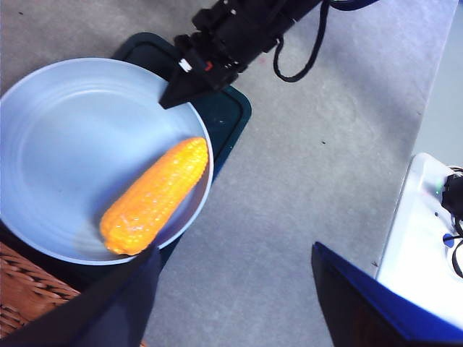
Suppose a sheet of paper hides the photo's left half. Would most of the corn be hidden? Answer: yes
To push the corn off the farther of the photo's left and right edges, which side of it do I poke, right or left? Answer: left
